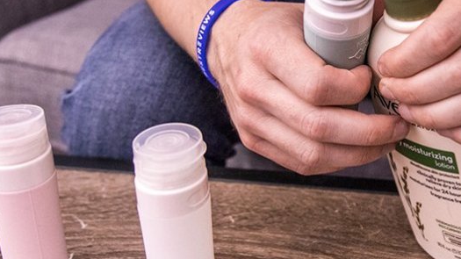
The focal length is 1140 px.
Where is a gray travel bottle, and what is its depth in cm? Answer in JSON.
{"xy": [339, 14], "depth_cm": 63.1}
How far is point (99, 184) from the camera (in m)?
0.841
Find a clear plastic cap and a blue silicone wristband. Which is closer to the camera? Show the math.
Clear plastic cap: pixel (168, 155), depth ≈ 61.8 cm
Blue silicone wristband: pixel (210, 24), depth ≈ 80.5 cm
Depths: 61.8 < 80.5
Answer: clear plastic cap
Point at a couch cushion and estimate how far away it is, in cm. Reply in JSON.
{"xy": [52, 53], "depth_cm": 127.9}
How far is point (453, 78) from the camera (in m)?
0.656
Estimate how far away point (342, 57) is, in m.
0.665
